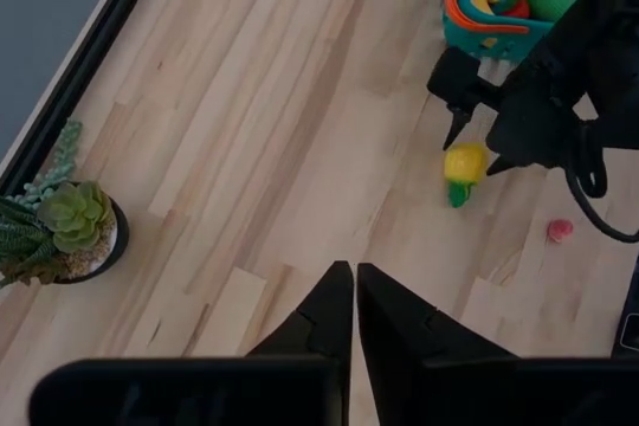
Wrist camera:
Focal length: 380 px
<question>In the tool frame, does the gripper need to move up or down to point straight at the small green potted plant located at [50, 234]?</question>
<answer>down</answer>
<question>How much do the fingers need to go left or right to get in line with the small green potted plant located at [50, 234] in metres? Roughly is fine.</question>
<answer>0.27 meters left</answer>
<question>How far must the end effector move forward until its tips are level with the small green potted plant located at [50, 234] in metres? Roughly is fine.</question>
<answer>~0.23 meters</answer>
